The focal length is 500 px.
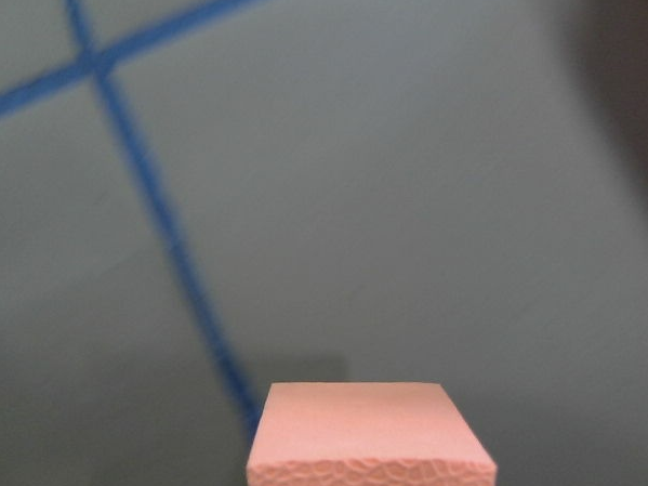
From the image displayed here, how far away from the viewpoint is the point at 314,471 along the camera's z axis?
118 millimetres

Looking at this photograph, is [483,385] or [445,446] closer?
[445,446]

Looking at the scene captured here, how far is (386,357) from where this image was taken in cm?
22.3

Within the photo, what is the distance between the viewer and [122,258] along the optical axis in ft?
0.722

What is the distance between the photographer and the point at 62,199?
22.0 centimetres

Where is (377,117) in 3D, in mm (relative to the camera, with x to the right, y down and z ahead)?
(24, -56, 226)

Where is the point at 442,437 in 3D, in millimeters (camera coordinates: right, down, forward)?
(31, 50, 130)

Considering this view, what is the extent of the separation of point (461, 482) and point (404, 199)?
13.0 centimetres

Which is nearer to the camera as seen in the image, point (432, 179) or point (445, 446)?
point (445, 446)

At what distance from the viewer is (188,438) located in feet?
0.719

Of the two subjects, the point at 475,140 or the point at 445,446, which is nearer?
the point at 445,446

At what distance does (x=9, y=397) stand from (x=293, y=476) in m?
0.162

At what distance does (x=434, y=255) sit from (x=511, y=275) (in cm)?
3.6

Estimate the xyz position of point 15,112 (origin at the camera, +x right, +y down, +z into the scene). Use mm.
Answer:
(-135, -57, 221)

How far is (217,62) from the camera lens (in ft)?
0.737

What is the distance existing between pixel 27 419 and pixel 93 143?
0.402ft

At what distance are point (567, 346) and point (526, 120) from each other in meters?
0.103

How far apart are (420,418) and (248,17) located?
183mm

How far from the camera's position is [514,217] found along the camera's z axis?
0.741 ft

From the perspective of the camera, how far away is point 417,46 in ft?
0.743

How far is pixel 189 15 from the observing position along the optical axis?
0.225m
